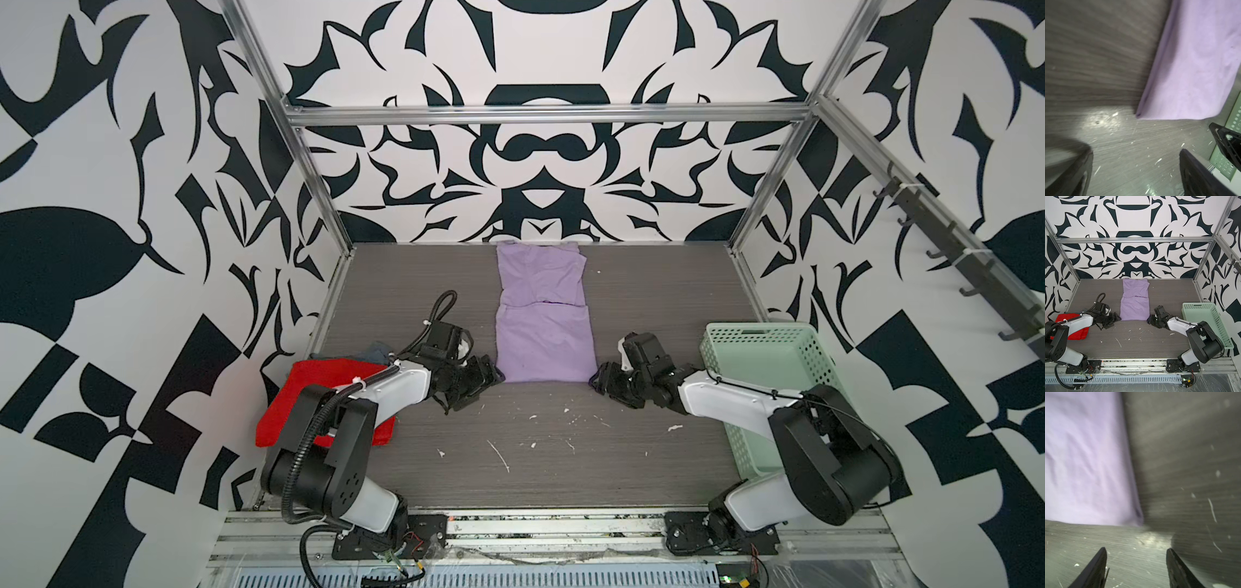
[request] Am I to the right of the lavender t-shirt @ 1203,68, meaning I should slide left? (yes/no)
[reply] No
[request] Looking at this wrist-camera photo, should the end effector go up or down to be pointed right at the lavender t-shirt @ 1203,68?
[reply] Up
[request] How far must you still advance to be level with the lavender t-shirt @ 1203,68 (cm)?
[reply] 5.6 cm
